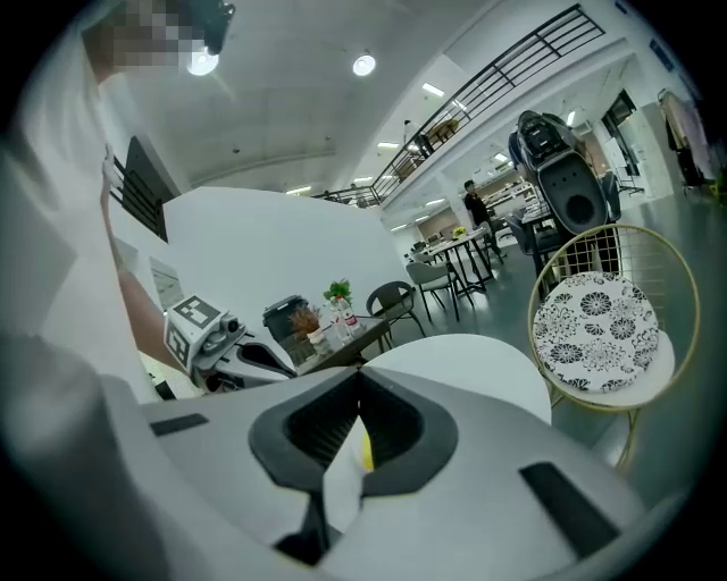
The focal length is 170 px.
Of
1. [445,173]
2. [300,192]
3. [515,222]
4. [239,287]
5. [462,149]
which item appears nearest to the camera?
[515,222]

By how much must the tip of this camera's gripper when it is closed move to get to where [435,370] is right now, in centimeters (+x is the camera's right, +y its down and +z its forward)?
(18.2, 15.1, 26.4)

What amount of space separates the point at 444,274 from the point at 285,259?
7.707ft

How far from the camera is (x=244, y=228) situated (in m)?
2.45

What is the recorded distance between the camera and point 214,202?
7.460ft

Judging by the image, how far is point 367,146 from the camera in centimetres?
454.2

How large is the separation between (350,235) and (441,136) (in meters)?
3.87

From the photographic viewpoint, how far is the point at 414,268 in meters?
1.91

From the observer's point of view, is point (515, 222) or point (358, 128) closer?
point (515, 222)

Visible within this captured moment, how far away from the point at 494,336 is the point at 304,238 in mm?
2987

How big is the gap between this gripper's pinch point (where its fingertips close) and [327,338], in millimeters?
1084

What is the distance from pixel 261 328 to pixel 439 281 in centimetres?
247.8

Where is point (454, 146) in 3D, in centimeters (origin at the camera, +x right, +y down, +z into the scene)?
(212.3, -320.8, 304.0)

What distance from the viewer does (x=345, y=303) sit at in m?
1.04

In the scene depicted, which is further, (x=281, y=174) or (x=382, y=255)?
(x=281, y=174)

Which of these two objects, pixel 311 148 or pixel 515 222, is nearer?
pixel 515 222

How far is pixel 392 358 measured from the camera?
519mm

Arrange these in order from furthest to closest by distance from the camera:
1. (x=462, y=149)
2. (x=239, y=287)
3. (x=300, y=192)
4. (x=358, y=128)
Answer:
(x=300, y=192) > (x=358, y=128) > (x=462, y=149) > (x=239, y=287)

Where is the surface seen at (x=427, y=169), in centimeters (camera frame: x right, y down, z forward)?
(168.9, -303.3, 383.0)

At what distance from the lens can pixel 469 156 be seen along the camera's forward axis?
3.07m

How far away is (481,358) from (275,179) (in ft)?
22.51

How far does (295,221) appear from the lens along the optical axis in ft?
9.44

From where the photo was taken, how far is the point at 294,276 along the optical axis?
2661 mm

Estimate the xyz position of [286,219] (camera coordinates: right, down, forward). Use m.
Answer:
(-1.354, -1.180, 2.806)

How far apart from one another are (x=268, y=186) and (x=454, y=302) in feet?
21.55

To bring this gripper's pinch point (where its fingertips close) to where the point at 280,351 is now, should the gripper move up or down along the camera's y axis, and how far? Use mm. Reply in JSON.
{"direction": "down", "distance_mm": 45}

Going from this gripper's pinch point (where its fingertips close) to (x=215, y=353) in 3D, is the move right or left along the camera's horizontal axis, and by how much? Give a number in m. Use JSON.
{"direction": "left", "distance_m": 0.182}
